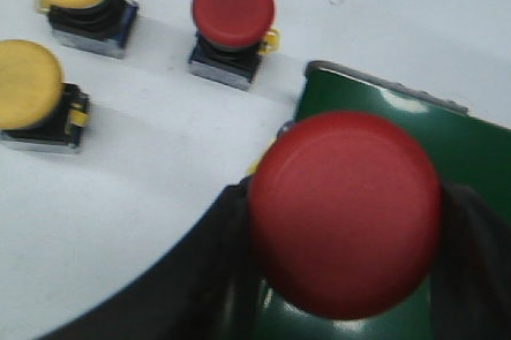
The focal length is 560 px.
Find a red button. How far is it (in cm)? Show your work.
Position in the image: (344, 194)
Edges: (343, 112), (343, 318)
Size in the image = 318 - 112 = 206 px
Actual size ≈ 4.0 cm
Distance from the camera = focal length × actual size / size in the image = 560 × 4.0 / 206 = 10.9 cm
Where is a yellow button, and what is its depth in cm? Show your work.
Position in the image: (15, 73)
Edges: (17, 40), (17, 128)
Size in the image = 128 - 40 = 88 px
Actual size ≈ 3.7 cm
Distance from the camera = focal length × actual size / size in the image = 560 × 3.7 / 88 = 23.5 cm
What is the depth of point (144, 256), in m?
0.290
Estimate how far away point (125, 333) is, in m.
0.067
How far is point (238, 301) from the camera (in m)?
0.098
